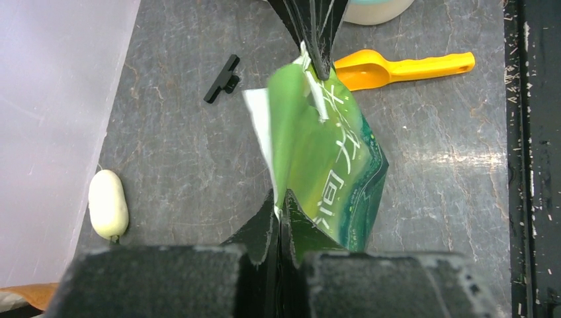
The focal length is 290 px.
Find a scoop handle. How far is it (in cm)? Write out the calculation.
Location: (409, 69)
Edges: (389, 72), (474, 61)
Apparent span = √((474 - 389)² + (72 - 61)²) = 86 px
Physical span ≈ 11.2 cm
Depth = focal length · physical span / apparent span = 290 · 11.2 / 86 = 37.8 cm
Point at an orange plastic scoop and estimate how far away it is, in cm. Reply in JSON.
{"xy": [365, 71], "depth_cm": 40.6}
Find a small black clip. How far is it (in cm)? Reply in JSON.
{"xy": [227, 81], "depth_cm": 50.5}
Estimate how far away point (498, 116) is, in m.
0.376
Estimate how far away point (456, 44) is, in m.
0.414
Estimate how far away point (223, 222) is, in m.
0.465
